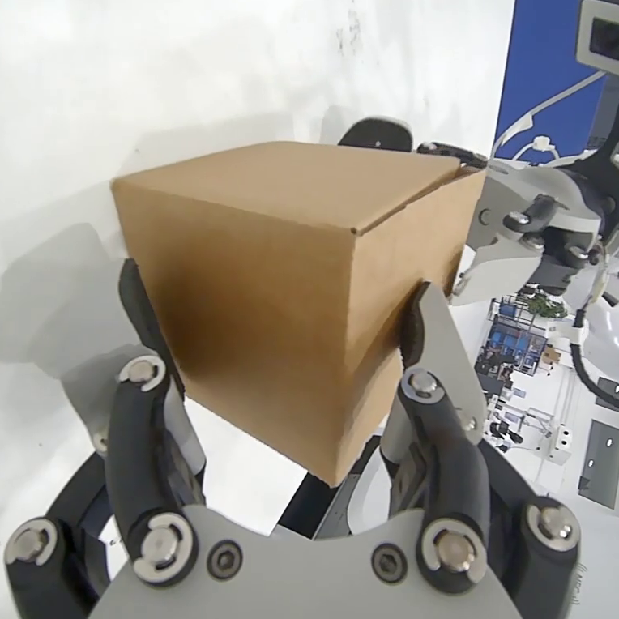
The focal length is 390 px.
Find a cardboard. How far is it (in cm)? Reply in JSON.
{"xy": [281, 262], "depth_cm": 9.1}
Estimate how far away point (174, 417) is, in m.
0.086
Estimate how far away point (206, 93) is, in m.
0.130
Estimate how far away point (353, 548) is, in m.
0.062
